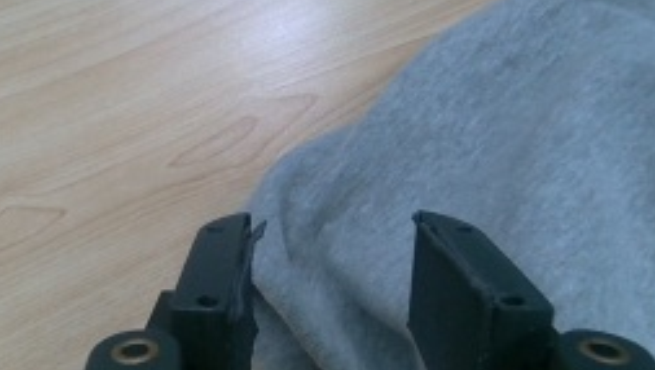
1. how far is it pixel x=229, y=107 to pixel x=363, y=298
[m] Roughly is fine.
0.10m
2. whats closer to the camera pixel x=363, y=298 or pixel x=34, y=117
pixel x=363, y=298
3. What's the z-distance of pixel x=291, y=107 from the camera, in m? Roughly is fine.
0.21m
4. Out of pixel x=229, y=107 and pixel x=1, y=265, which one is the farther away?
pixel x=229, y=107
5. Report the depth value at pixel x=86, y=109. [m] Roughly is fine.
0.20m
